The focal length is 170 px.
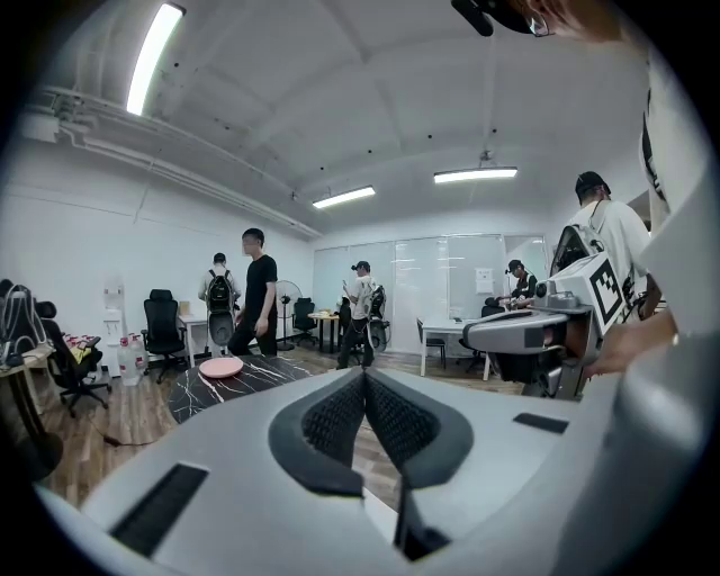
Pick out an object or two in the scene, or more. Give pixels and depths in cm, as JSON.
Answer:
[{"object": "table", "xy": [260, 378], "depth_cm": 75.1}]

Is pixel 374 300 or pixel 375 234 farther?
pixel 375 234

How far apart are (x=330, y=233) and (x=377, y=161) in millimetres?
2101

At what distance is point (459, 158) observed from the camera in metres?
2.316

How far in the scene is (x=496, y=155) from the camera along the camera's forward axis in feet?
6.621

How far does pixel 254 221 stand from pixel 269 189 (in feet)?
2.719

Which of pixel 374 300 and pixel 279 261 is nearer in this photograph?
pixel 374 300

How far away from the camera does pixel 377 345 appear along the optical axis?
2249mm

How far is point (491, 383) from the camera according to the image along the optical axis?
1.736 meters

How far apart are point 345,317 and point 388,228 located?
214.0 cm

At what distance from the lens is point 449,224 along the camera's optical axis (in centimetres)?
303.8

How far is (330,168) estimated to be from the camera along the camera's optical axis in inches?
116.93

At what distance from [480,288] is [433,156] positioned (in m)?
2.459

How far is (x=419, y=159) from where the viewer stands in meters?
2.417

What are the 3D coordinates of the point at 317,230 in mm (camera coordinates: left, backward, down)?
(1173, -4376, -1530)

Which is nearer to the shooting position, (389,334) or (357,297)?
(357,297)

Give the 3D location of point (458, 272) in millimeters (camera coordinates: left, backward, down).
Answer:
(-1818, -2922, -259)

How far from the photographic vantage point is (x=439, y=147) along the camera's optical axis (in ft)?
7.191
